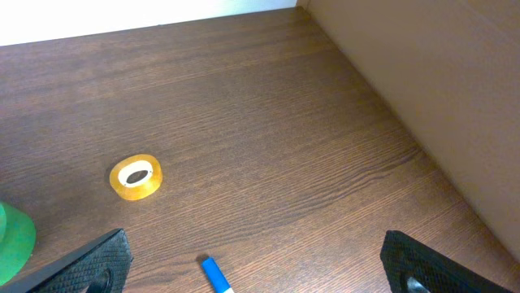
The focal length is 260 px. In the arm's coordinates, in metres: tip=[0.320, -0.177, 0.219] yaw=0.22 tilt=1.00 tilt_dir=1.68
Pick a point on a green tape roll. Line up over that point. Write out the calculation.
Green tape roll: pixel (17, 226)
Spot straight below the gripper: (221, 289)
Offset right in the picture ~ -0.206 m
Offset up in the picture ~ 0.048 m
Picture right, in the arm's axes = (cos(yaw), sin(yaw)) = (cos(0.22), sin(0.22)) = (0.976, 0.218)
Picture up, in the arm's axes = (-sin(yaw), cos(yaw)) = (-0.218, 0.976)
Move = offset right * picture right + offset up * picture up = -0.206 * (0.976, 0.218) + 0.048 * (-0.218, 0.976) = (-0.212, 0.002) m
Target = tip + move = (0.320, -0.177) + (-0.212, 0.002) = (0.108, -0.175) m
Distance to move = sqrt((-0.212)**2 + 0.002**2) = 0.212 m
Already lined up (within 0.02 m)? 0.212 >= 0.02, so no
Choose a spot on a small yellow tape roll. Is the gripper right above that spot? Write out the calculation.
Small yellow tape roll: pixel (134, 190)
Spot straight below the gripper: (221, 289)
Offset right in the picture ~ -0.111 m
Offset up in the picture ~ 0.100 m
Picture right, in the arm's axes = (cos(yaw), sin(yaw)) = (cos(0.22), sin(0.22)) = (0.976, 0.218)
Picture up, in the arm's axes = (-sin(yaw), cos(yaw)) = (-0.218, 0.976)
Move = offset right * picture right + offset up * picture up = -0.111 * (0.976, 0.218) + 0.100 * (-0.218, 0.976) = (-0.130, 0.073) m
Target = tip + move = (0.320, -0.177) + (-0.130, 0.073) = (0.190, -0.104) m
Distance to move = sqrt((-0.130)**2 + 0.073**2) = 0.149 m
Lined up (within 0.02 m)? 0.149 >= 0.02, so no
